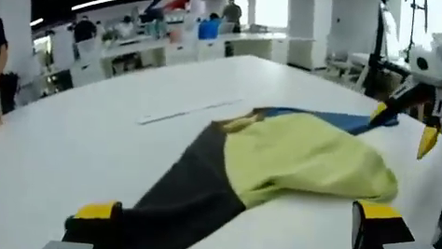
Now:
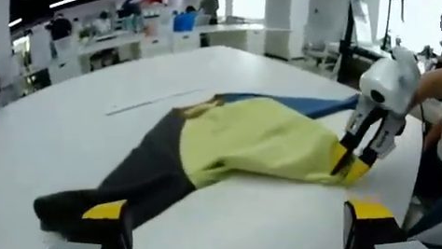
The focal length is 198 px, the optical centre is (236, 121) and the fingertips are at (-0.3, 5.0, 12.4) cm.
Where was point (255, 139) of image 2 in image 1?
[302, 157]
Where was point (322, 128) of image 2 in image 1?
[364, 145]
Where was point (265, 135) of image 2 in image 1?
[311, 153]
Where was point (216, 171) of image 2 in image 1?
[266, 190]
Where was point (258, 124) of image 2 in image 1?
[304, 141]
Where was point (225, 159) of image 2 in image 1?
[275, 179]
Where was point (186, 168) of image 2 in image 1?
[235, 187]
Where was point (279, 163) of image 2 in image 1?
[327, 182]
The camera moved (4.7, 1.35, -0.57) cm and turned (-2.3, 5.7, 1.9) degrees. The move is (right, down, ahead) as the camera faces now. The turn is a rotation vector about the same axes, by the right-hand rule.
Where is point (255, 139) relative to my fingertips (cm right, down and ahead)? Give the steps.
In image 1: (302, 157)
Lens distortion: too large to triangulate
Estimated depth ~ 33.1 cm
Right of the camera = (x - centre x) * depth / focal length = (255 - 236) * 33.1 / 198 = 3.2 cm
Down from the camera = (y - centre y) * depth / focal length = (139 - 121) * 33.1 / 198 = 3.0 cm
From the fingertips = (right, down, depth) - fingertips = (3.2, 3.0, 33.1) - (-0.3, 5.0, 12.4) = (3.5, -2.0, 20.7) cm
Between the fingers? no
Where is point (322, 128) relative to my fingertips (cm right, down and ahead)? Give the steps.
In image 1: (364, 145)
Lens distortion: too large to triangulate
Estimated depth ~ 31.0 cm
Right of the camera ~ 14.3 cm
Down from the camera ~ 1.0 cm
From the fingertips = (right, down, depth) - fingertips = (14.3, 1.0, 31.0) - (-0.3, 5.0, 12.4) = (14.6, -4.0, 18.6) cm
Between the fingers? no
